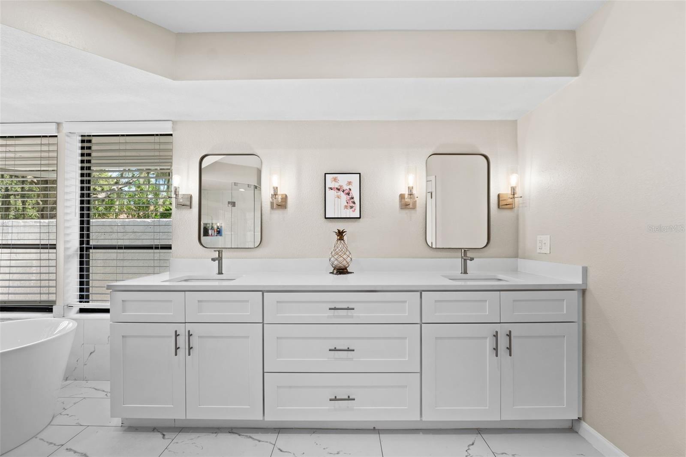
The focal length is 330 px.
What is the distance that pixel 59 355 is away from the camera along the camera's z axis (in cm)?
204

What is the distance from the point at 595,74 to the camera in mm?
1787

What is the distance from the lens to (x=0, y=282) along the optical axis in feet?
8.88

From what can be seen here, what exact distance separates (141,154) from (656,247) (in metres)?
3.32

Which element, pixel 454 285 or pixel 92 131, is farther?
pixel 92 131

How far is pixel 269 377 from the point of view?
1.92 meters

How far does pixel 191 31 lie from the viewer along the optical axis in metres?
1.92

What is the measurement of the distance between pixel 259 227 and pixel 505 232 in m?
1.92

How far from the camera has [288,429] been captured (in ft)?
6.53

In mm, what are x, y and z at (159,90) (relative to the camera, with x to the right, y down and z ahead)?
(-1144, -861, 2053)

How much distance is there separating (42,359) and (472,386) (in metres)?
2.51

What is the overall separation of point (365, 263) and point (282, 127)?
4.06 ft

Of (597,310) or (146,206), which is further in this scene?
(146,206)

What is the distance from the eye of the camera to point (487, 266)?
2.54 meters

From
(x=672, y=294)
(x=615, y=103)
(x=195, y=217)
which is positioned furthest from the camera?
(x=195, y=217)

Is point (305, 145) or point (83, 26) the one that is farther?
point (305, 145)

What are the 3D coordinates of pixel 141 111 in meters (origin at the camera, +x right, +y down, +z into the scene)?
(-1.46, -0.85, 2.39)

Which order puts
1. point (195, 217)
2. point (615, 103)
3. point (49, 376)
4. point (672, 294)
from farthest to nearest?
point (195, 217) → point (49, 376) → point (615, 103) → point (672, 294)

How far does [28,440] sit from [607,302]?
10.9 feet

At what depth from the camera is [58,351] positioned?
204cm

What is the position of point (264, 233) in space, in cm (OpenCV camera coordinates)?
(-62, 4, 258)

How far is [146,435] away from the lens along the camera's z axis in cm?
195

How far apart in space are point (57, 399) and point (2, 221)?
1.63 m
